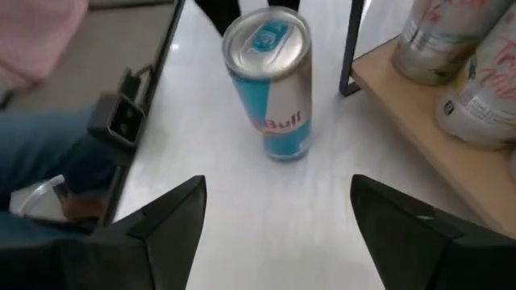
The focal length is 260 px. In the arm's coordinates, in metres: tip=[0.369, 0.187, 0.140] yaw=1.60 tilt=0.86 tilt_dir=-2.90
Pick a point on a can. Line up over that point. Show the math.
Can: at (268, 40)
Spot straight below the gripper: (305, 234)
Error right in the image ≈ -0.004 m
Error up in the image ≈ 0.090 m
Image right, in the arm's axes = (cos(yaw), sin(yaw)) = (cos(1.60), sin(1.60)) = (-0.029, 1.000)
Image up, in the arm's axes = (-sin(yaw), cos(yaw)) = (-1.000, -0.029)
Move = error right · image right + error up · image up = -0.004 · (-0.029, 1.000) + 0.090 · (-1.000, -0.029) = (-0.090, -0.007) m
Goal = tip + move = (0.369, 0.187) + (-0.090, -0.007) = (0.279, 0.180) m
Distance to move = √((-0.090)² + (-0.007)²) = 0.090 m
Already lined up (within 0.02 m)? 0.090 ≥ 0.02, so no
